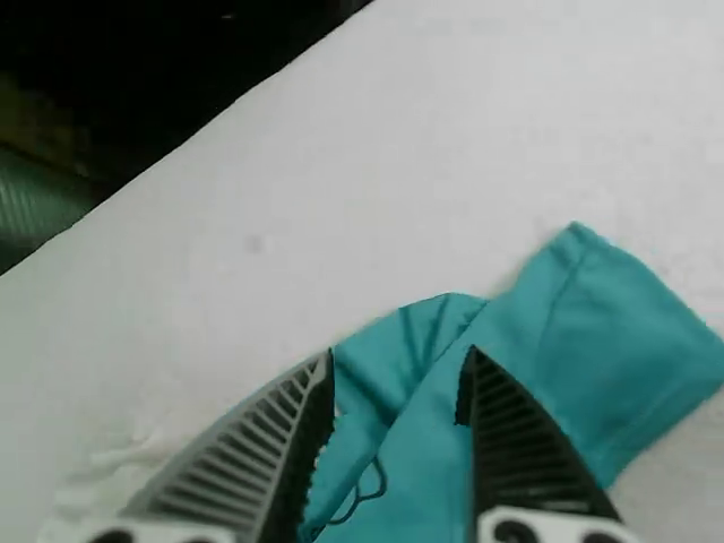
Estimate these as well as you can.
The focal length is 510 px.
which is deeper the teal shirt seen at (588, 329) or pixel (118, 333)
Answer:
pixel (118, 333)
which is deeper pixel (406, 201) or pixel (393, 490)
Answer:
pixel (406, 201)
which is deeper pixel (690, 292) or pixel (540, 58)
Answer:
pixel (540, 58)
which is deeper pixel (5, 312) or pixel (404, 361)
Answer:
pixel (5, 312)
